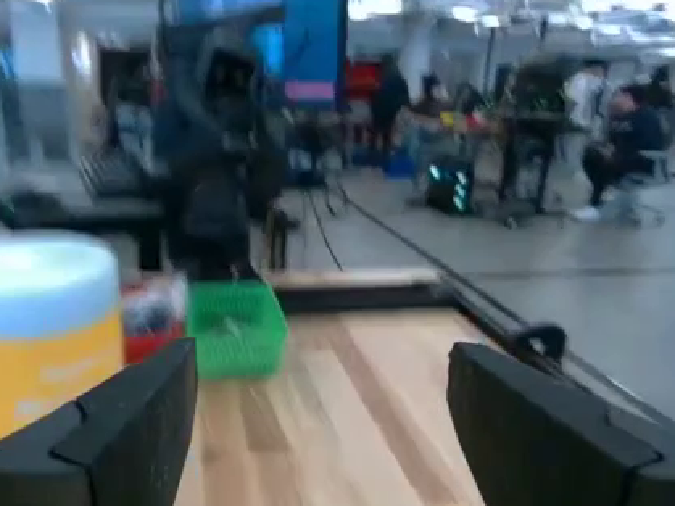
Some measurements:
further back: the spot at pixel (234, 426) or the spot at pixel (426, 236) = the spot at pixel (426, 236)
est. distance the spot at pixel (234, 426) to the spot at pixel (664, 171) = 18 ft
camera-to-spot at pixel (664, 171) distance = 16 ft
estimated depth of the spot at pixel (245, 395) = 2 ft
the spot at pixel (603, 221) depth (from camera) = 18 ft
3D dist the spot at pixel (245, 395) to the spot at pixel (603, 221) = 18 ft
camera-to-spot at pixel (409, 24) distance = 17 ft
